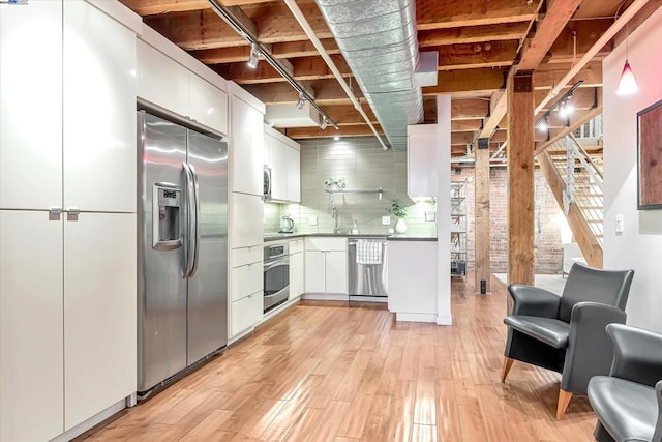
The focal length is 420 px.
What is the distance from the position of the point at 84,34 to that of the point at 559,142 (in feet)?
25.9

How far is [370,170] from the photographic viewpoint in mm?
6883

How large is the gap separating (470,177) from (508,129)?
20.0ft

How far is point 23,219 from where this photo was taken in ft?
6.27

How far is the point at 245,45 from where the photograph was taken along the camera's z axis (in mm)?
3549

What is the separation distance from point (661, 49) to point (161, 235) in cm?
341

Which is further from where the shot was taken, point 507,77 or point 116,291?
point 507,77

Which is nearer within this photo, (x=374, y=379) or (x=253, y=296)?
(x=374, y=379)

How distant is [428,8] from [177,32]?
6.47 ft

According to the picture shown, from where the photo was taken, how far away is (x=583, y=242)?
5.72 metres

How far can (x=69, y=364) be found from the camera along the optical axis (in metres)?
2.13

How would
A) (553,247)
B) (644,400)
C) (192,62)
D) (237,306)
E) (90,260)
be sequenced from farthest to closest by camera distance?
(553,247) → (237,306) → (192,62) → (90,260) → (644,400)

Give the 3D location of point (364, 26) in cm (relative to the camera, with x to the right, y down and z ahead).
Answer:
(20, -113, 243)

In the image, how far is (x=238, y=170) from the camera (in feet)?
12.9

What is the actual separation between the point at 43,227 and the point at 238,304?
214 cm

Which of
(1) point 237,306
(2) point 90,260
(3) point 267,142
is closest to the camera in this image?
(2) point 90,260

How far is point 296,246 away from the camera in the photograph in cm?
585

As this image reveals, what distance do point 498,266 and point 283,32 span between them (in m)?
8.21

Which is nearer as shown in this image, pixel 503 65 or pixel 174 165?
pixel 174 165

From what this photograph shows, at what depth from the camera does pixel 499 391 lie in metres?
2.88

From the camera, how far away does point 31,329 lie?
6.36 ft

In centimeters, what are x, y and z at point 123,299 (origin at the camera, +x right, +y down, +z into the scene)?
(-124, 47, 250)

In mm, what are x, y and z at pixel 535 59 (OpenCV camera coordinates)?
(1718, -1357, 3514)
